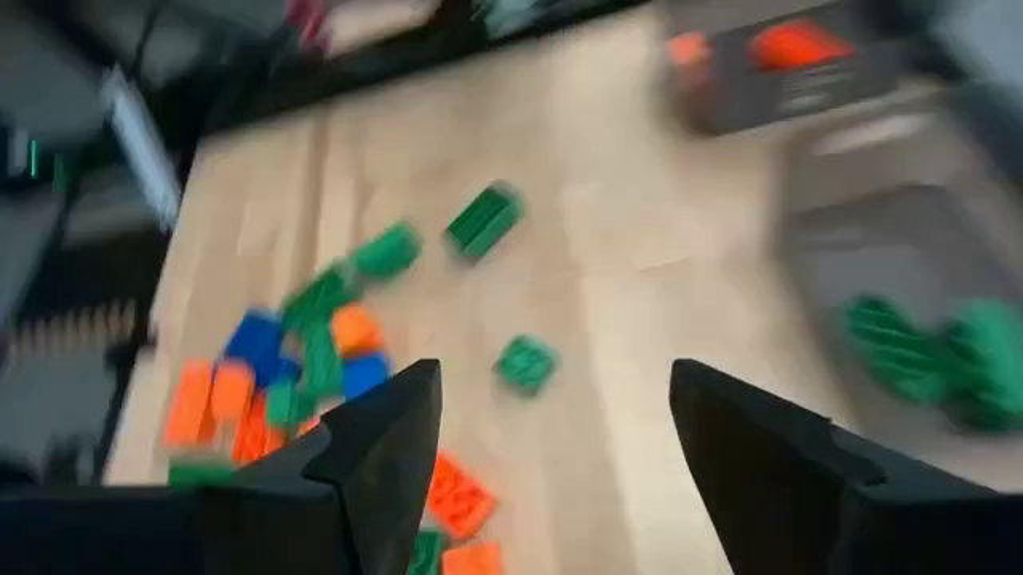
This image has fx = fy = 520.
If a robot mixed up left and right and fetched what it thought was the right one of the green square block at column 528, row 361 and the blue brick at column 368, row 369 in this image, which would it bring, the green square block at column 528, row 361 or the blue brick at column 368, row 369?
The blue brick
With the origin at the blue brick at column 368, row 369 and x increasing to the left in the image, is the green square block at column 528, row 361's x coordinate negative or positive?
Negative
